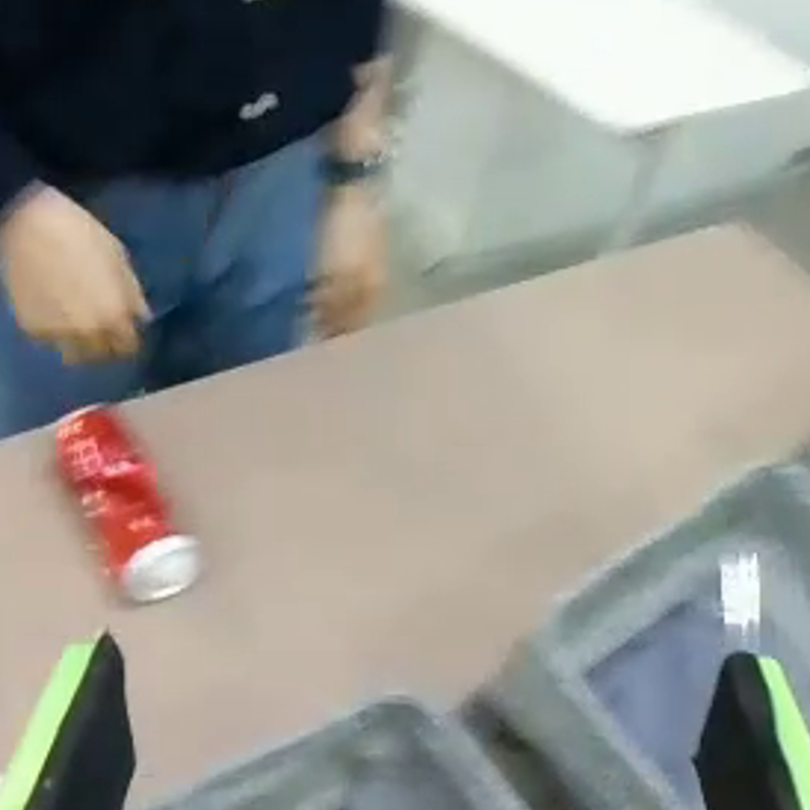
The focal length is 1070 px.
1. Teleop here, how wide is the red can so I can set the jaws? In millimetres, please.
51
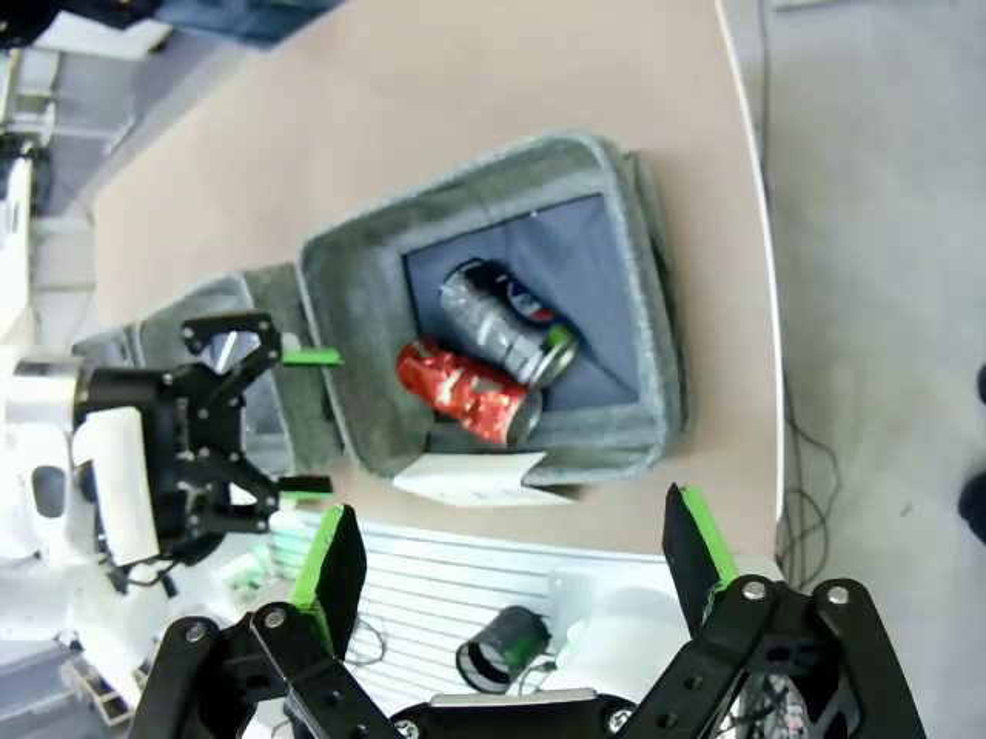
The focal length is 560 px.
2. Teleop here, how wide is the black can at <515, 330> so I can set the jaws? In millimetres, please.
61
